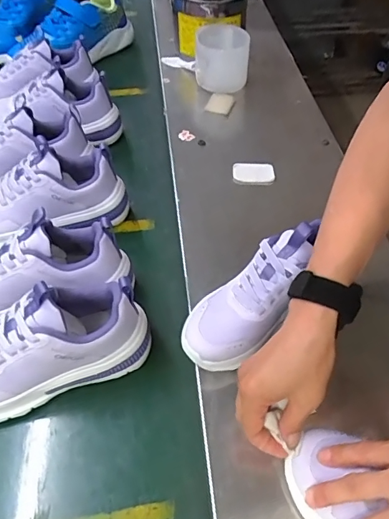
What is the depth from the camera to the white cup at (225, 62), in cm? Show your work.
Opposite edges: (222, 23), (222, 93)
True size across the line of sight ≈ 12.3 cm
Size in the image = 93 - 23 = 70 px
Focal length ≈ 440 px
Depth = focal length * true size / size in the image = 440 * 12.3 / 70 = 77.3 cm
